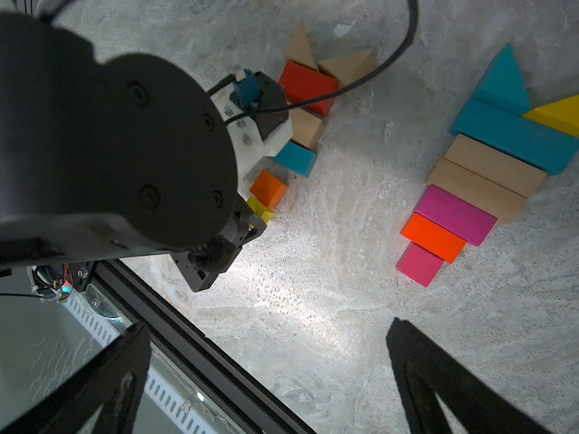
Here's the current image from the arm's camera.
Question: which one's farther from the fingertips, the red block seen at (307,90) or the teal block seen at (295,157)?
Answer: The red block.

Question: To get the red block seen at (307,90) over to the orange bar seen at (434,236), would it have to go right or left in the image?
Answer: Right.

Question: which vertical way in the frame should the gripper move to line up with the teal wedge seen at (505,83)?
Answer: Up.

